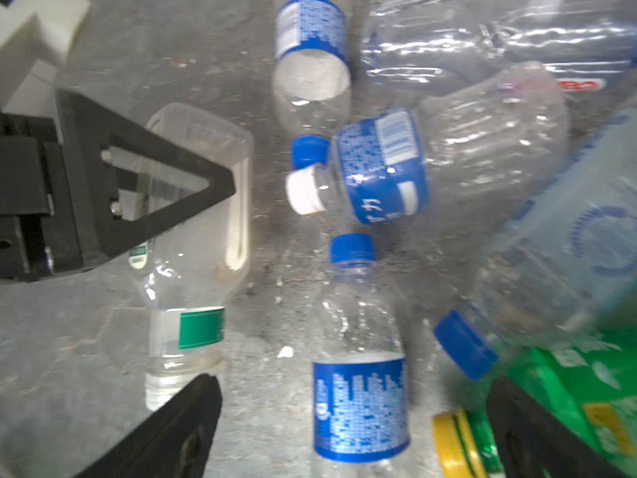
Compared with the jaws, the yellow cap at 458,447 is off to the right.
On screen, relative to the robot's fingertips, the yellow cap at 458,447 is lower.
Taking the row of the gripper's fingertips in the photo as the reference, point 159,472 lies below it.
